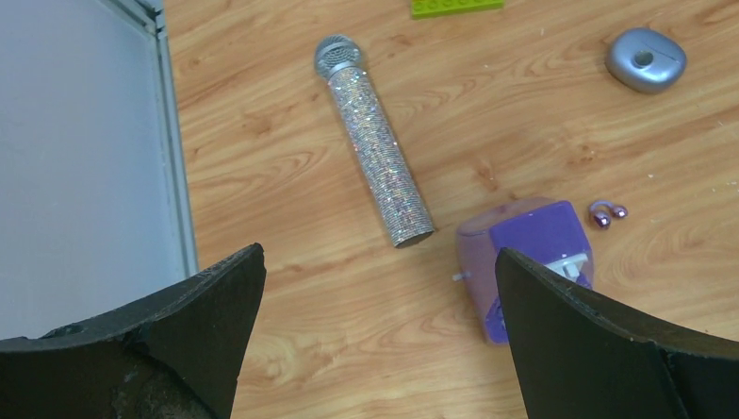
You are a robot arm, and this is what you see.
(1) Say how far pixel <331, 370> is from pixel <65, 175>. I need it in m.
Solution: The 3D distance between pixel <331, 370> and pixel <65, 175> comes to 0.326 m.
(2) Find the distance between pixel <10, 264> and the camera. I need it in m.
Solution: Measured from the camera, pixel <10, 264> is 0.339 m away.
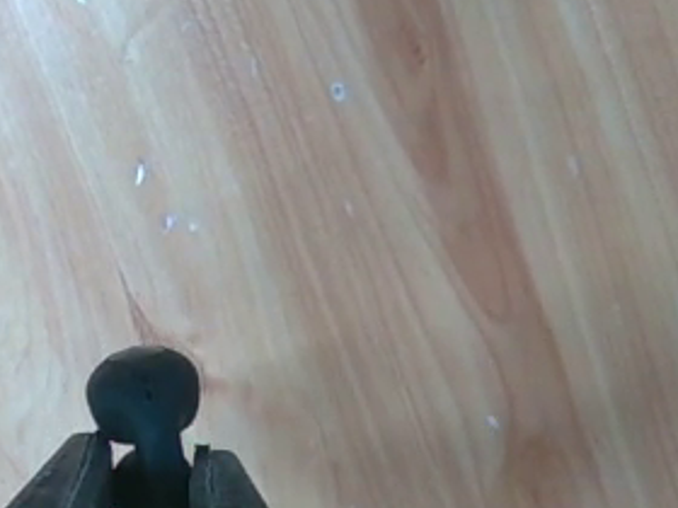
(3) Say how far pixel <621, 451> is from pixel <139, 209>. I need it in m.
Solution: The 3D distance between pixel <621, 451> and pixel <139, 209> comes to 0.103 m.
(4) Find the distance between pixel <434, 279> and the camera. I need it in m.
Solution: Measured from the camera, pixel <434, 279> is 0.201 m away.
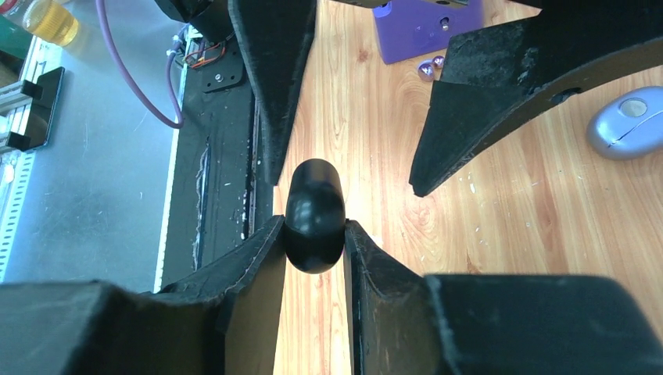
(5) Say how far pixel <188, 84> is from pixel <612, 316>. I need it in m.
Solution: The 3D distance between pixel <188, 84> and pixel <612, 316> comes to 0.541 m.
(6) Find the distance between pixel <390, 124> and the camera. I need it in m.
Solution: Measured from the camera, pixel <390, 124> is 0.356 m away.
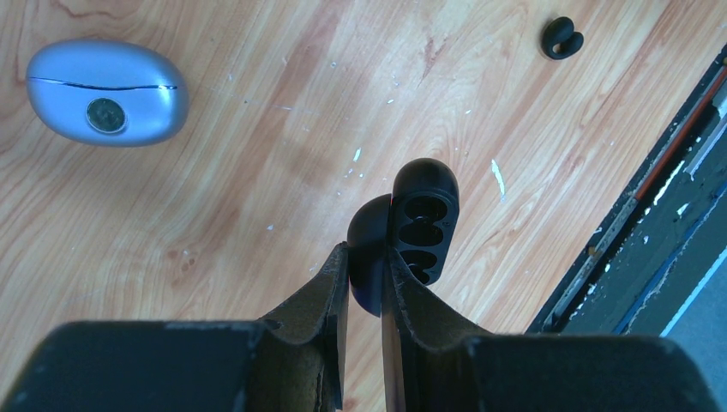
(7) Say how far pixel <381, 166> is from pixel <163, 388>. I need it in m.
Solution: The 3D distance between pixel <381, 166> and pixel <163, 388> comes to 0.213 m.
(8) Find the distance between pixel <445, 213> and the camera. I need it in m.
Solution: Measured from the camera, pixel <445, 213> is 0.129 m away.
